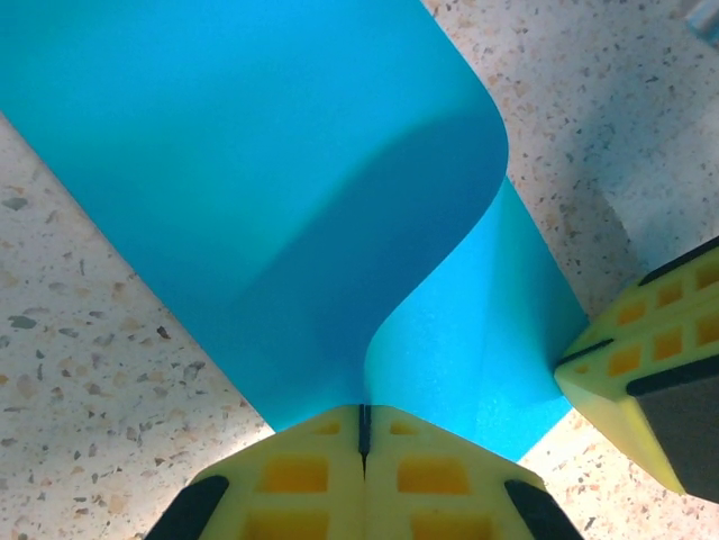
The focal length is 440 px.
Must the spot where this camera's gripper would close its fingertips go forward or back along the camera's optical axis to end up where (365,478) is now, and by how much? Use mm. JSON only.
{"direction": "back", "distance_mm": 30}

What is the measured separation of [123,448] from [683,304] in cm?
14.6

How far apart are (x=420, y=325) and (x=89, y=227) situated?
0.089 m

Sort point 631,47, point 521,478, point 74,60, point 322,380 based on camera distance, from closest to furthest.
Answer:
point 521,478, point 74,60, point 322,380, point 631,47

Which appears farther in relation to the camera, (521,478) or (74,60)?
(74,60)

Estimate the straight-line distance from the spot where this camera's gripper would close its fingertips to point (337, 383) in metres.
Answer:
0.030

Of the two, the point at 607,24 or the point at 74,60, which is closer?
the point at 74,60

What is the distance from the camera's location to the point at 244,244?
0.362 feet

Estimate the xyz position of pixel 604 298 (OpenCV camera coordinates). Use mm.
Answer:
(83, 10, 146)

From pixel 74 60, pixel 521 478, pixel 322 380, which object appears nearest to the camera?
pixel 521 478

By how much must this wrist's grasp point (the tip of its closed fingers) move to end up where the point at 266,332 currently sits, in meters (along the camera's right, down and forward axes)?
(-0.025, -0.018, 0.021)

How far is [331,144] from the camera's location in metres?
0.115

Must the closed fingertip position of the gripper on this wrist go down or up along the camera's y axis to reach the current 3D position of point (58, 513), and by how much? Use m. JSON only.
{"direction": "down", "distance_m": 0.024}

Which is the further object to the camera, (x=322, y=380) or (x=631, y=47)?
(x=631, y=47)

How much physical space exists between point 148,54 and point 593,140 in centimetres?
13.0

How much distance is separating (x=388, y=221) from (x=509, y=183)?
4.0 cm

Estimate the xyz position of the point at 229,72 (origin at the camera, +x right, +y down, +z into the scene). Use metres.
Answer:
(-0.032, -0.048, 0.106)

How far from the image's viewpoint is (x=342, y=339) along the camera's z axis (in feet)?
0.397

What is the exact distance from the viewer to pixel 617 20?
0.138 meters

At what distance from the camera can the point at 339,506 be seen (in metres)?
0.056

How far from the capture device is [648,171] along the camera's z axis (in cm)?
14.7

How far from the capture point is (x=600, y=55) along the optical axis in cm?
13.7

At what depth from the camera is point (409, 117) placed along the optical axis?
120 mm

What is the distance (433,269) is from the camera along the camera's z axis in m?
0.127

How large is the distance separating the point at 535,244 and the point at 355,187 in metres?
0.060

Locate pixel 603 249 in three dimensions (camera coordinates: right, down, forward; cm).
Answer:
(8.1, -0.7, 14.4)

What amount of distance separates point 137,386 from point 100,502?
3.0 centimetres
